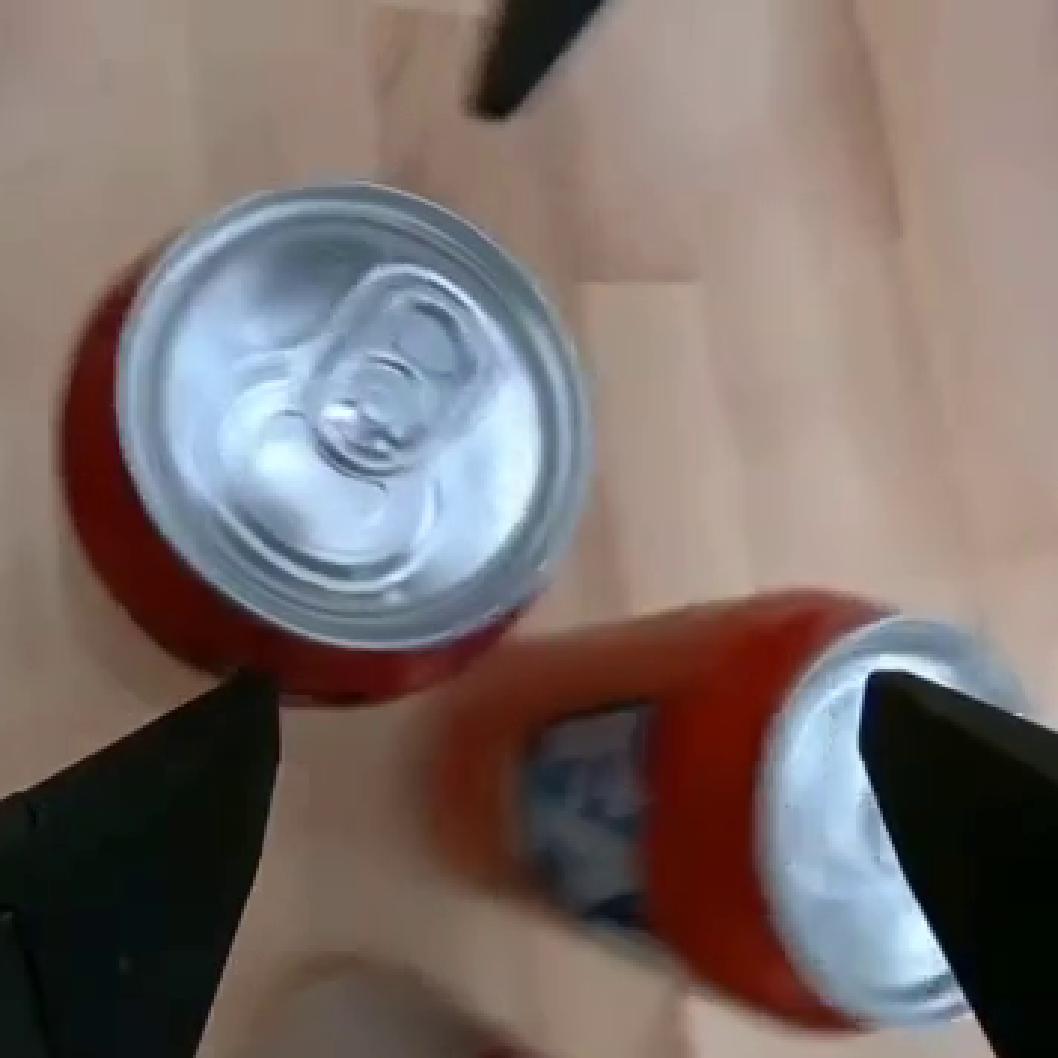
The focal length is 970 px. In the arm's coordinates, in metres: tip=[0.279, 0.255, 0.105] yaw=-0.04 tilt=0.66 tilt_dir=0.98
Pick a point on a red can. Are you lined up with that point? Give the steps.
Red can: at (340, 447)
Where the gripper would land if lowered straight down: (338, 712)
Offset right in the picture ≈ -0.029 m
Offset up in the picture ≈ 0.026 m
Picture right, in the arm's axes = (cos(yaw), sin(yaw)) = (cos(-0.04), sin(-0.04)) = (0.999, -0.040)
Picture up, in the arm's axes = (-sin(yaw), cos(yaw)) = (0.040, 0.999)
Move = offset right × picture right + offset up × picture up = -0.029 × (0.999, -0.040) + 0.026 × (0.040, 0.999) = (-0.028, 0.027) m
Target = tip + move = (0.279, 0.255) + (-0.028, 0.027) = (0.251, 0.282) m
Length of the move = √((-0.028)² + 0.027²) = 0.039 m
Lined up (within 0.02 m)? 0.039 ≥ 0.02, so no
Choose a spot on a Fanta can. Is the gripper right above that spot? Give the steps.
Fanta can: at (797, 803)
Where the gripper would land if lowered straight down: (338, 712)
Offset right in the picture ≈ 0.028 m
Offset up in the picture ≈ -0.012 m
Picture right, in the arm's axes = (cos(yaw), sin(yaw)) = (cos(-0.04), sin(-0.04)) = (0.999, -0.040)
Picture up, in the arm's axes = (-sin(yaw), cos(yaw)) = (0.040, 0.999)
Move = offset right × picture right + offset up × picture up = 0.028 × (0.999, -0.040) + (-0.012) × (0.040, 0.999) = (0.027, -0.013) m
Target = tip + move = (0.279, 0.255) + (0.027, -0.013) = (0.306, 0.242) m
Length of the move = √(0.027² + (-0.013)²) = 0.030 m
Lined up (within 0.02 m)? 0.030 ≥ 0.02, so no
